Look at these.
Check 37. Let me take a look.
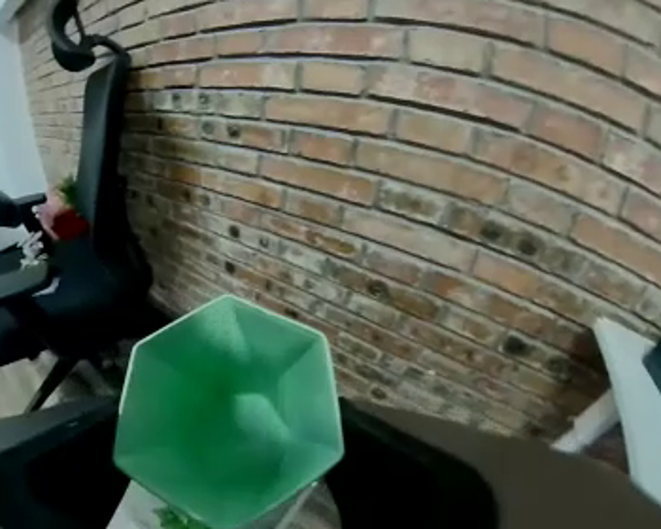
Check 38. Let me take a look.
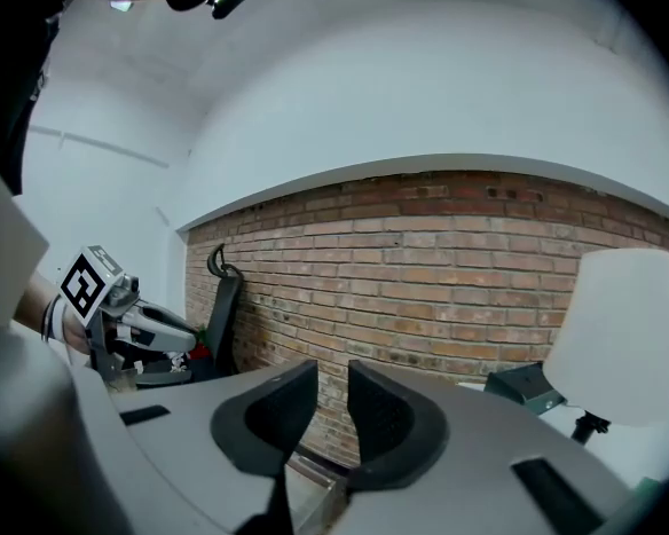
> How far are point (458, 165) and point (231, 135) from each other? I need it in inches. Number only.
56.1
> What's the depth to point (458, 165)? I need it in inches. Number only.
17.5
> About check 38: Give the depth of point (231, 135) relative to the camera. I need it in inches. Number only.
39.2
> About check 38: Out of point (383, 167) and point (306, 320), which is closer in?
point (383, 167)
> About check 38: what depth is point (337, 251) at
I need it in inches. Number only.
27.7
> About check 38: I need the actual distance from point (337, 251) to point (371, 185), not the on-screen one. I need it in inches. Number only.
12.0
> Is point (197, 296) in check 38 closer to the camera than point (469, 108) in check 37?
No.
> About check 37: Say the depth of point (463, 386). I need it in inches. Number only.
24.2
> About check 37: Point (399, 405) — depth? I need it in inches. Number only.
28.2
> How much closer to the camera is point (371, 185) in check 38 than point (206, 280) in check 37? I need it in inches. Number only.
5.9
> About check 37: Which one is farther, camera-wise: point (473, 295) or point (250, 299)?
point (250, 299)
